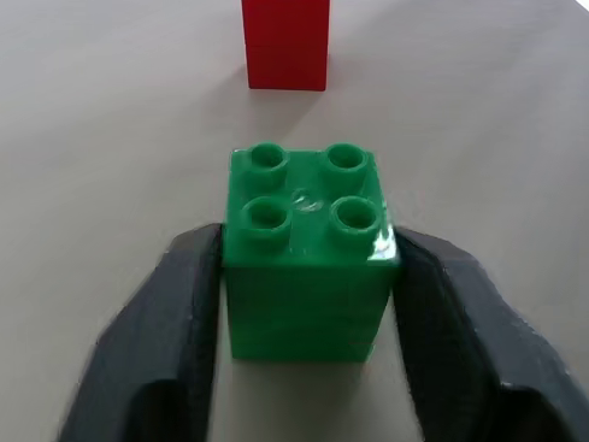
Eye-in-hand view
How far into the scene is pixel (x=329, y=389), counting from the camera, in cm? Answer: Its depth is about 10.1 cm.
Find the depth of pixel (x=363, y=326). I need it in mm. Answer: 101 mm, roughly.
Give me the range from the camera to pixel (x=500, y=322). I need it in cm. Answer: 6.7 cm, roughly.
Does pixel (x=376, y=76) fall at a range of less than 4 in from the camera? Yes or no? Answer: no
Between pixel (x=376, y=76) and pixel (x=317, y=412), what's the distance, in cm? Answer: About 14.3 cm, straight-line.
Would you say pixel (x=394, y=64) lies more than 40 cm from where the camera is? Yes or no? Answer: no
